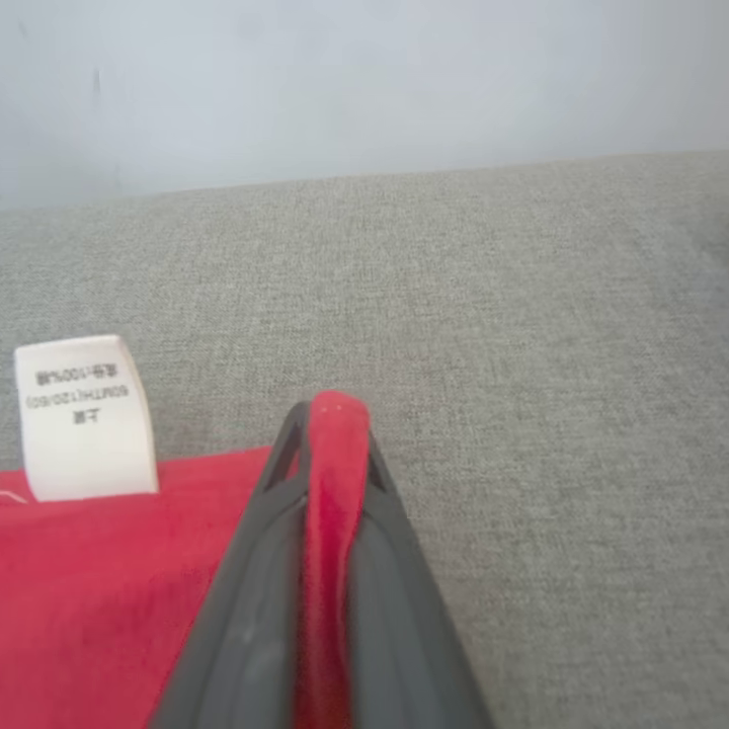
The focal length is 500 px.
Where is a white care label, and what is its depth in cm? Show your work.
Pixel: (83, 406)
Endpoints: (77, 338), (93, 496)
Span in pixels = sqrt((93 - 77)^2 + (496 - 338)^2) = 159 px
Physical span: about 3.7 cm
Distance from the camera = focal length * physical span / span in pixels = 500 * 3.7 / 159 = 11.6 cm
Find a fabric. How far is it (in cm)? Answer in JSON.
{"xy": [709, 570], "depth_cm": 10.5}
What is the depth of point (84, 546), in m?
0.11
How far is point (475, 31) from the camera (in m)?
0.31
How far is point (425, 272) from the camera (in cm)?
17.2
